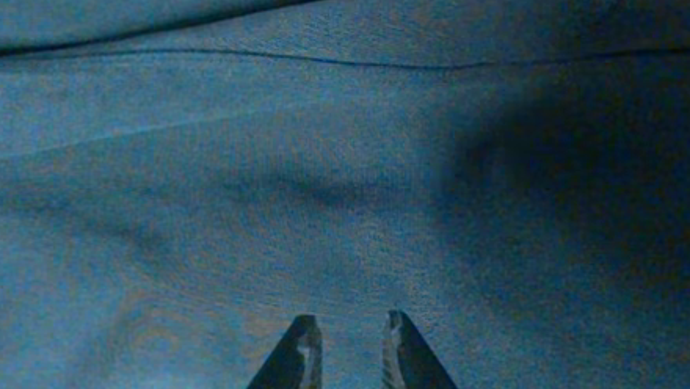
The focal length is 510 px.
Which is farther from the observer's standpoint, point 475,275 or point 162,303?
point 162,303

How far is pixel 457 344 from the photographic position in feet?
0.46

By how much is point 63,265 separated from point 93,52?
74 mm

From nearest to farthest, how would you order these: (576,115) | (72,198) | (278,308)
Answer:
1. (576,115)
2. (278,308)
3. (72,198)

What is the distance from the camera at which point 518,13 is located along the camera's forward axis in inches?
5.00

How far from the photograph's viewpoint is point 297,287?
0.496ft

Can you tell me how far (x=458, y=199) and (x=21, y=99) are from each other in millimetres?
154

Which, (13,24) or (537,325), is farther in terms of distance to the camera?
(13,24)

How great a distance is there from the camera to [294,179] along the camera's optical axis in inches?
5.89

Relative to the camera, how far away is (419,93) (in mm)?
137

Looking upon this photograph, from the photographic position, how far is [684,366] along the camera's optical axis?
127mm

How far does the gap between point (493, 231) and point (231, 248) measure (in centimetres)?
7.7

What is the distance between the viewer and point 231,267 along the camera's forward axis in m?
0.16

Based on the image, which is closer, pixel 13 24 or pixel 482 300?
pixel 482 300

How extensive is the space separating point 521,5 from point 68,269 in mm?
168

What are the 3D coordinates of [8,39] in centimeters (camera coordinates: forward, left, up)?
(17.9, 12.0, 5.5)

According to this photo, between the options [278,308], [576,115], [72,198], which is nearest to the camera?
[576,115]

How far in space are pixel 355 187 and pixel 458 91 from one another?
0.04 meters

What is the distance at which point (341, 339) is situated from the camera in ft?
0.49

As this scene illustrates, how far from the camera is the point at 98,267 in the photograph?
0.17 metres

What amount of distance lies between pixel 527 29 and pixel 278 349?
0.10m

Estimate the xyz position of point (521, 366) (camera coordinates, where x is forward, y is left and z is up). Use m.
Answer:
(0.137, -0.047, -0.046)

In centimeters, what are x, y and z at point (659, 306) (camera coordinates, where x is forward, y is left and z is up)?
(12.8, -7.9, -2.8)
